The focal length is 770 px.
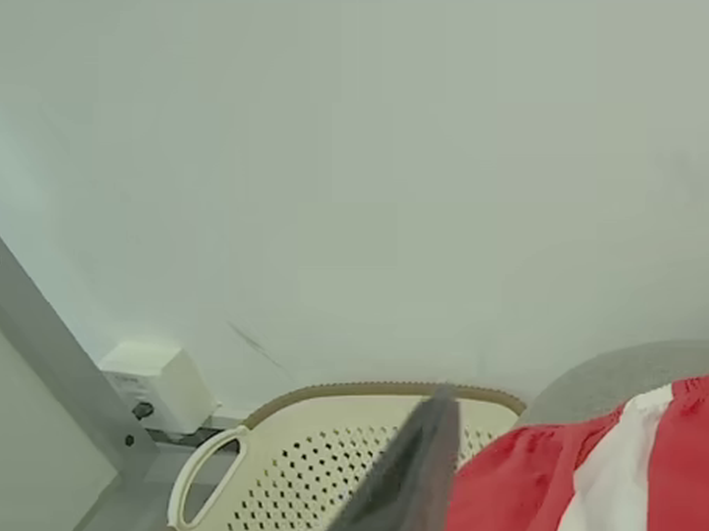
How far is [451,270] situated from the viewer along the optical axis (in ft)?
1.826

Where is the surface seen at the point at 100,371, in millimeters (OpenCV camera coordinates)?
(-236, 104, 827)

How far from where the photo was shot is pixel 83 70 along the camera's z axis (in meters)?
0.627

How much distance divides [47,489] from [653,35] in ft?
2.330

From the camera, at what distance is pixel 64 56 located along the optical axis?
2.059 feet

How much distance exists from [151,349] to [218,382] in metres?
0.068

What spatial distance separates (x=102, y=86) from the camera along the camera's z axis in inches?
24.68

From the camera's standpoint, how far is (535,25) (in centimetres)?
43.5

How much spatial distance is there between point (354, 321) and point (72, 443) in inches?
14.49

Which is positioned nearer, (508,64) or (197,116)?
(508,64)

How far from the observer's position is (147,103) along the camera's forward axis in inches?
24.18

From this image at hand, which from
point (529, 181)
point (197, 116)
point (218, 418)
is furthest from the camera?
point (218, 418)

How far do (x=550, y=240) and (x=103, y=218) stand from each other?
0.382 meters

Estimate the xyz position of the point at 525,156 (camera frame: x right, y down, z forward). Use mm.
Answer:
(104, -69, 479)

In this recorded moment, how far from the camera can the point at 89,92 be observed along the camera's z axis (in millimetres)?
637

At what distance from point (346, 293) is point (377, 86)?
0.572ft

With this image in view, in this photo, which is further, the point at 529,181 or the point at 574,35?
the point at 529,181

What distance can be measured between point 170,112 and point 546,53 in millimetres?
285

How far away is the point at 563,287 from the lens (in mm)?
515

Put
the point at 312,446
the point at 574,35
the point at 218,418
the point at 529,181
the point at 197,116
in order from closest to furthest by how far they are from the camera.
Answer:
the point at 574,35
the point at 529,181
the point at 197,116
the point at 312,446
the point at 218,418

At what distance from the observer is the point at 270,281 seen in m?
0.653

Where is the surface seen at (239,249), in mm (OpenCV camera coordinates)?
(-86, -11, 652)

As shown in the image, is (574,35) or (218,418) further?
(218,418)
